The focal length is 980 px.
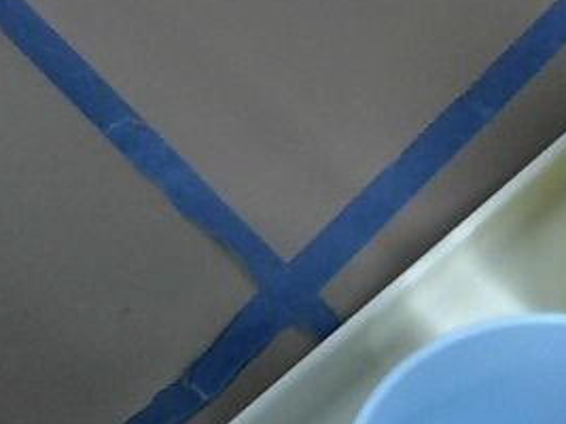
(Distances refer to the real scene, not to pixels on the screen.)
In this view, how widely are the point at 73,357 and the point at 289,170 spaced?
2.73 inches

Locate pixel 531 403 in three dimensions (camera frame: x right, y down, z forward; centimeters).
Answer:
(4.6, 3.5, 18.4)

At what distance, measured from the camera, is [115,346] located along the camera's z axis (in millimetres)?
227

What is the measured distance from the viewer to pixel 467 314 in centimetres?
23.7

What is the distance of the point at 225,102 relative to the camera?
24.8 cm

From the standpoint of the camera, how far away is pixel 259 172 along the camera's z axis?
0.24m

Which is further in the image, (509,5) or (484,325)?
(509,5)

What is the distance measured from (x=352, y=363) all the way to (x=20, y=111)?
0.331 ft

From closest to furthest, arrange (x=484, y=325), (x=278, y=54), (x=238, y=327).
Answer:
1. (x=484, y=325)
2. (x=238, y=327)
3. (x=278, y=54)

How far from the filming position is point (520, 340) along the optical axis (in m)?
0.17

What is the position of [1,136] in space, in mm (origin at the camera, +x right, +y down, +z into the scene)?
(-68, -18, 236)

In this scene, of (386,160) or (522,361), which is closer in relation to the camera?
(522,361)

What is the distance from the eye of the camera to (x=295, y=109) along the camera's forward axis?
0.822ft

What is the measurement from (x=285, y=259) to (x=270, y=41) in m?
0.06

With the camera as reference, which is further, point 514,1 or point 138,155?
point 514,1

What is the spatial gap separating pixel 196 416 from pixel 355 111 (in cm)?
8.7

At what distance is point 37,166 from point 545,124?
0.432 feet

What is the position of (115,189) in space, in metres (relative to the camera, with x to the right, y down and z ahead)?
(-0.041, -0.005, 0.237)

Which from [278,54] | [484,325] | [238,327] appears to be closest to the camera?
[484,325]

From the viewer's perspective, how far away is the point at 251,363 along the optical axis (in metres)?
0.23

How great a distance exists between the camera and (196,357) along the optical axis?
0.750 ft

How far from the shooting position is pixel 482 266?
9.50 inches

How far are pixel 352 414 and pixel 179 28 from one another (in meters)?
0.11
